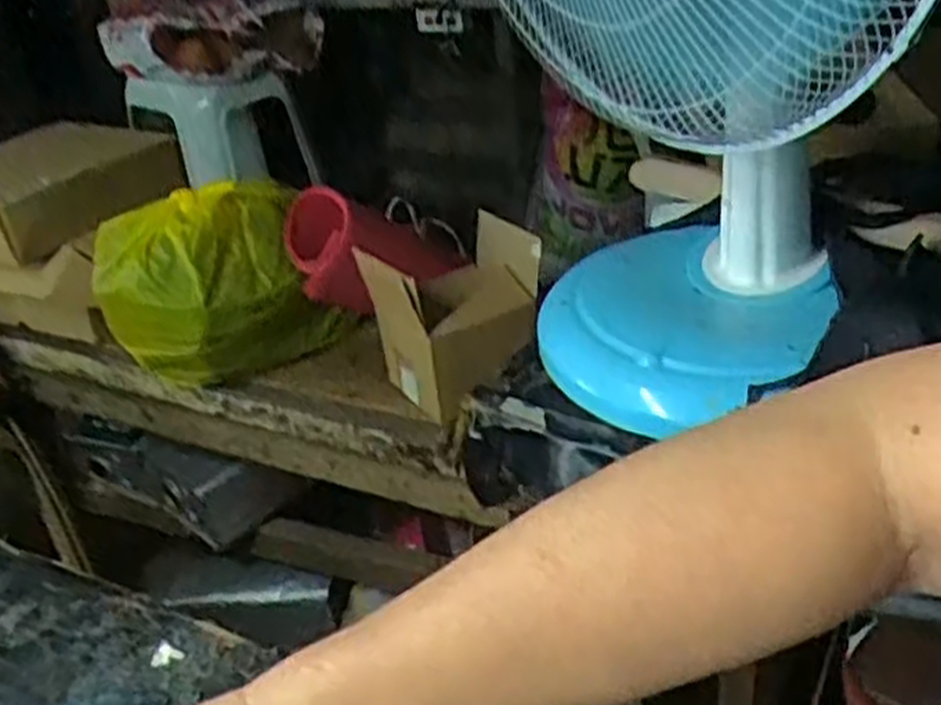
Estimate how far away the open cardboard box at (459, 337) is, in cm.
104.3
